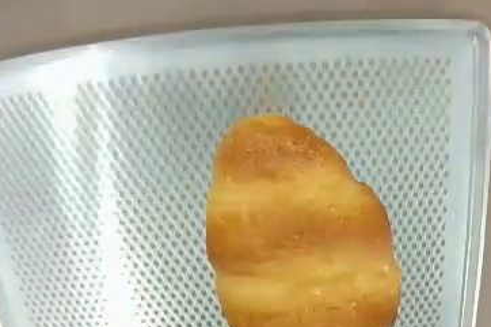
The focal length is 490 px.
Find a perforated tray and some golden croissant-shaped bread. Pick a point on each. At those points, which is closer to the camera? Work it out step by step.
Perforated tray: pixel (84, 145), depth: about 32.2 cm
Golden croissant-shaped bread: pixel (297, 232), depth: about 10.5 cm
Compare the depths: 10.5 < 32.2
Answer: golden croissant-shaped bread
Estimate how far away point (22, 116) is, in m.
0.31
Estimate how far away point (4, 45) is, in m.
0.29
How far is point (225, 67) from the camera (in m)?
0.32
